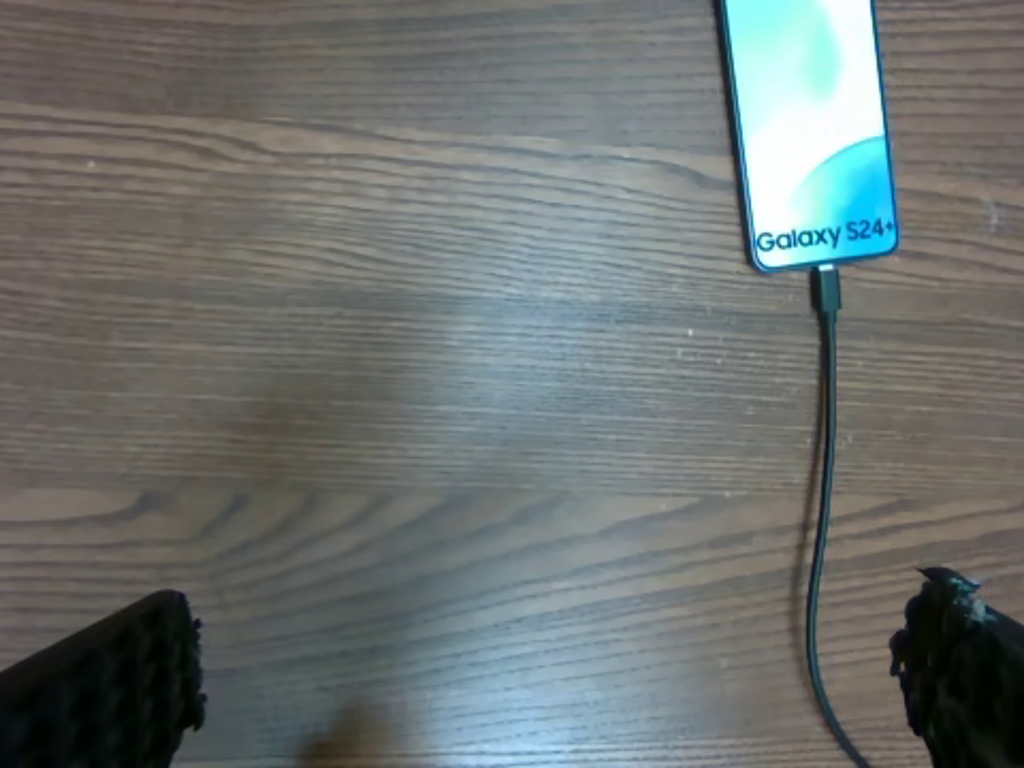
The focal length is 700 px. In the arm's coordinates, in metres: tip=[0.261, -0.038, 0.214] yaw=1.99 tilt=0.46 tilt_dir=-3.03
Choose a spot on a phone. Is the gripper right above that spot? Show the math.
Phone: pixel (801, 50)
Spot straight below the gripper: (454, 446)
Error right in the picture: about 0.159 m
Error up in the picture: about 0.187 m
Picture right, in the arm's axes = (cos(yaw), sin(yaw)) = (cos(1.99), sin(1.99)) = (-0.407, 0.913)
Picture up, in the arm's axes = (-sin(yaw), cos(yaw)) = (-0.913, -0.407)
Move = error right * picture right + error up * picture up = 0.159 * (-0.407, 0.913) + 0.187 * (-0.913, -0.407) = (-0.235, 0.069) m
New position = tip + move = (0.261, -0.038) + (-0.235, 0.069) = (0.026, 0.031) m
Length of the move = sqrt((-0.235)^2 + 0.069^2) = 0.245 m
Lined up (within 0.02 m)? 0.245 >= 0.02, so no
